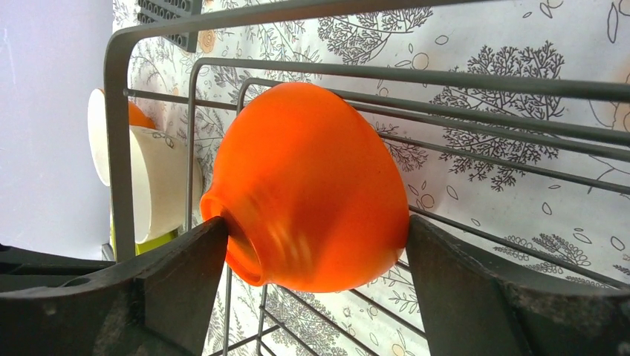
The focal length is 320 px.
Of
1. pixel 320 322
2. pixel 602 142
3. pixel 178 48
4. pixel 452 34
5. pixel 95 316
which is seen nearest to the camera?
pixel 95 316

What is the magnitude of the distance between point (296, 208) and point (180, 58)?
29.9cm

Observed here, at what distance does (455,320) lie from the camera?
94 millimetres

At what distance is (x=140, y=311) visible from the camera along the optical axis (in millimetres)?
76

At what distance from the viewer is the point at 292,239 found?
0.12 metres

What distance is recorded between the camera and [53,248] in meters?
0.63

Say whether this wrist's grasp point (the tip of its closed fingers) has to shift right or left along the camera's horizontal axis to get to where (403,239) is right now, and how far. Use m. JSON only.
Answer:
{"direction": "right", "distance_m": 0.037}

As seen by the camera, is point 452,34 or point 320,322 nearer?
point 452,34

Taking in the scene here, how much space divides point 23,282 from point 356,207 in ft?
0.56

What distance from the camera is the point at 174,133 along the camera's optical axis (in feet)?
1.23

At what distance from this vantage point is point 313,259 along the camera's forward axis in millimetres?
121

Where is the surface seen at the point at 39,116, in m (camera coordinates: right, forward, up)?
(-0.450, 0.513, 0.106)

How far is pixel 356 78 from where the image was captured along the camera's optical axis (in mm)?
192

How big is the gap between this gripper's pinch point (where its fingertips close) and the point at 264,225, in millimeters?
35

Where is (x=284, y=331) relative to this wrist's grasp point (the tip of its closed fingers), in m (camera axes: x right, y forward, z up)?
(-0.028, 0.125, -0.111)

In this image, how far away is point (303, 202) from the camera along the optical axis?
0.12 meters

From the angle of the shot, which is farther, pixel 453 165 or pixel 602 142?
pixel 453 165

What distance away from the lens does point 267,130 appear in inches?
4.90

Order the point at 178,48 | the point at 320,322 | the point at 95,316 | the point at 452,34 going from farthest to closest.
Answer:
the point at 178,48, the point at 320,322, the point at 452,34, the point at 95,316

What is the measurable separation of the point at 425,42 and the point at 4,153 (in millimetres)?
653

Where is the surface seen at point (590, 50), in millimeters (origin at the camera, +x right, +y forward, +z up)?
(102, 119, 49)

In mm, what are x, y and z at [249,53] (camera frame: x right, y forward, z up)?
(-56, 260, 105)

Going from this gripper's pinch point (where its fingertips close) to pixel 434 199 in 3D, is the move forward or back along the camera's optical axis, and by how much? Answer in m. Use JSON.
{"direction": "forward", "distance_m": 0.019}

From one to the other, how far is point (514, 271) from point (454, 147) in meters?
0.09

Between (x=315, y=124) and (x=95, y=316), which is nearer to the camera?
(x=95, y=316)

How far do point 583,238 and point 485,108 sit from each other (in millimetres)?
66

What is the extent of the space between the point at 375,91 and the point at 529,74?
0.08 m
